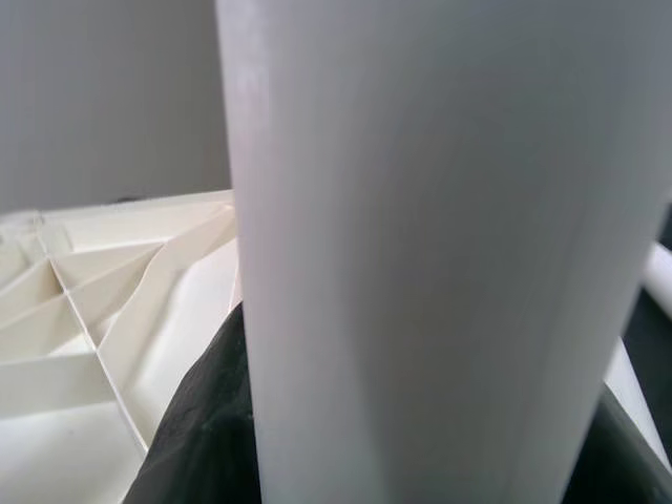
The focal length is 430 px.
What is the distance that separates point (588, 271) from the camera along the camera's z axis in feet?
0.17

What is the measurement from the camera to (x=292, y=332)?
0.182 feet

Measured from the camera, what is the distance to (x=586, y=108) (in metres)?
0.04

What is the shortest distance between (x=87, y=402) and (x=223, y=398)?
0.26 m

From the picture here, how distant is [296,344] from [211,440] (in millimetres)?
18

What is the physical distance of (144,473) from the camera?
0.05 m

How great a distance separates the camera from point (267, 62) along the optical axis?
4.5 centimetres

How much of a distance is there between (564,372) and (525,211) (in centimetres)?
2.5

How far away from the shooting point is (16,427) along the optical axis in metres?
0.25

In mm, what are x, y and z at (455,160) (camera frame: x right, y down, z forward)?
(12, -9, 44)

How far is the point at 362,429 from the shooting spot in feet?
0.19

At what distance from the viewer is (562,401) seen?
0.06 metres

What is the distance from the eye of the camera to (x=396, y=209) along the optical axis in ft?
0.15

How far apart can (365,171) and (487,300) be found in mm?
21

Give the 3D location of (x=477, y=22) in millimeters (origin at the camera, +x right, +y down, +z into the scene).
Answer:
(14, -22, 41)

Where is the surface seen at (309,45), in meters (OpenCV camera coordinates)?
(-0.003, -0.021, 0.044)
